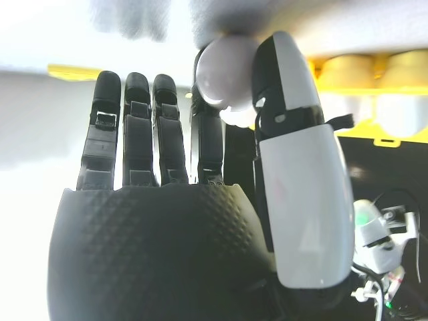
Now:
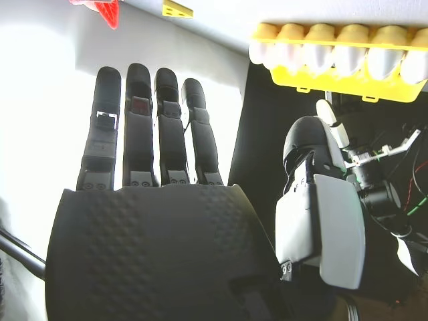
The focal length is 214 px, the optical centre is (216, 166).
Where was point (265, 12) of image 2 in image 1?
[191, 58]
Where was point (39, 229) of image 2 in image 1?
out of view
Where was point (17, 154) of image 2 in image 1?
out of view
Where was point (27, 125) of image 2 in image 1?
out of view
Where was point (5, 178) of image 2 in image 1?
out of view
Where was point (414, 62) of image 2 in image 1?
out of view
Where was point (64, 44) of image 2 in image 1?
out of view
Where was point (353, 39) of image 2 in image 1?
[344, 85]
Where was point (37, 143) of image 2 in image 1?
out of view
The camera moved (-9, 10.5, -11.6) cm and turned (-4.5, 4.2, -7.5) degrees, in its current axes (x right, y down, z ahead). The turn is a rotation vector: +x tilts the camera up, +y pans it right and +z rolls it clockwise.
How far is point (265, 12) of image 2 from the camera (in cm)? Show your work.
Match in image 1: (191, 58)
Lens distortion: too large to triangulate
Depth by eye ≈ 29.0 cm
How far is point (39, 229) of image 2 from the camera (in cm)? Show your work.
Match in image 1: out of view, so can't triangulate
Depth by eye ≈ 35.4 cm
